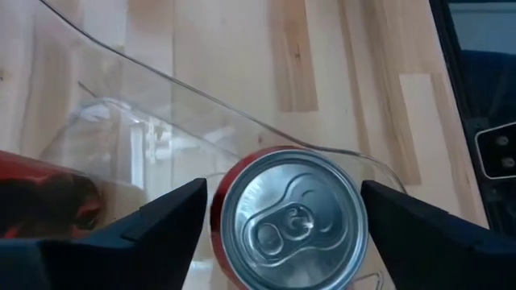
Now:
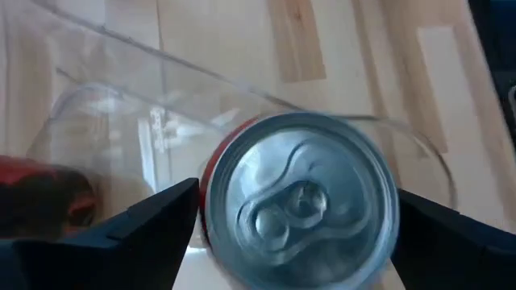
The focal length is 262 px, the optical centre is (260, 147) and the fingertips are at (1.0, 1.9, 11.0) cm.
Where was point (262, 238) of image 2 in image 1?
[261, 246]
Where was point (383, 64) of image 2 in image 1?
[369, 104]
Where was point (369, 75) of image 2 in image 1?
[356, 113]
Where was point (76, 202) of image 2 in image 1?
[84, 205]
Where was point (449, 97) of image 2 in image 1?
[425, 140]
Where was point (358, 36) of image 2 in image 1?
[348, 77]
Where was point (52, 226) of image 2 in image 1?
[63, 227]
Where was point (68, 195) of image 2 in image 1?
[77, 198]
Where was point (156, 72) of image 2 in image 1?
[166, 93]
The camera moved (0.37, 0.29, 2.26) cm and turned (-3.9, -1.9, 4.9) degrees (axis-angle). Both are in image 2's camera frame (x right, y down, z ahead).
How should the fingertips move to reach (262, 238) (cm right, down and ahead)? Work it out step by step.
Same point in image 1: (261, 246)
Lens distortion: small, but the shift is too small to rely on once the turn is undone
Estimated depth ≈ 7.9 cm
Right of the camera = (x - centre x) * depth / focal length = (262 - 260) * 7.9 / 262 = 0.1 cm
Down from the camera = (y - centre y) * depth / focal length = (238 - 147) * 7.9 / 262 = 2.7 cm
Offset = (right, down, depth) - fingertips = (0.1, 2.7, 7.9) - (1.0, 1.9, 11.0) = (-0.9, 0.8, -3.1) cm
Is that point where the fingertips would close? maybe
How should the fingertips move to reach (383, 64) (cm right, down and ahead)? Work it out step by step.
Same point in image 1: (369, 104)
Lens distortion: small
Without the rotation = (369, 104) rotated by (3.9, 1.9, -4.9) degrees = (376, 75)
Disparity in y = 75 - 64 = 11 px
Pixels from centre = 75 - 147 = -72 px
Depth = (focal length * move down - pixels from centre * move ahead) / disparity = (262 * 0.29 - (-72) * 2.26) / 11 = (75.98 - (-162.72)) / 11 = 238.7 / 11 = 21.7 cm
Right of the camera = (x - centre x) * depth / focal length = (383 - 260) * 21.7 / 262 = 10.2 cm
Down from the camera = (y - centre y) * depth / focal length = (64 - 147) * 21.7 / 262 = -6.9 cm
Offset = (right, down, depth) - fingertips = (10.2, -6.9, 21.7) - (1.0, 1.9, 11.0) = (9.2, -8.8, 10.7) cm
Is that point where the fingertips would close? no
